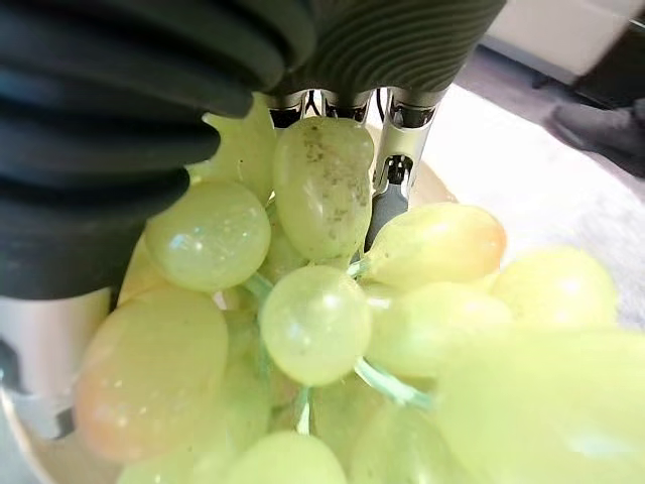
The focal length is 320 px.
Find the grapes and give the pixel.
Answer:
(323, 301)

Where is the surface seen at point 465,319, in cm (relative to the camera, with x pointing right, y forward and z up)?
(3.2, 6.5, -1.2)

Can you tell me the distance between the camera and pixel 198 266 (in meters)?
0.07

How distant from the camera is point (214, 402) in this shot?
0.203 feet

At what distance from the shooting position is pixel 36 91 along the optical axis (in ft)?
0.12

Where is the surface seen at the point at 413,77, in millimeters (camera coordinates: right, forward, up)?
(30, 90, 52)

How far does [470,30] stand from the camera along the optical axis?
6.8cm

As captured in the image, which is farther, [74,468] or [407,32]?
[74,468]

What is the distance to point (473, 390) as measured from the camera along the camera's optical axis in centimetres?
6.0

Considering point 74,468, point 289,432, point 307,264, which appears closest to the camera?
point 289,432

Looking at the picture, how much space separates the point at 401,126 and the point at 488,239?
6.5 centimetres

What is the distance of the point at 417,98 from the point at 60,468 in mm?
190

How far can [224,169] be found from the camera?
0.268 ft

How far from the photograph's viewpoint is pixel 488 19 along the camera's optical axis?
0.07m

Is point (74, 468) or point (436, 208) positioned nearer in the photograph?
point (436, 208)

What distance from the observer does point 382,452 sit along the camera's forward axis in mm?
61

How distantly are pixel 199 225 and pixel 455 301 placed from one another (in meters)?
0.06

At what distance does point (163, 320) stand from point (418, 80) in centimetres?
9.3
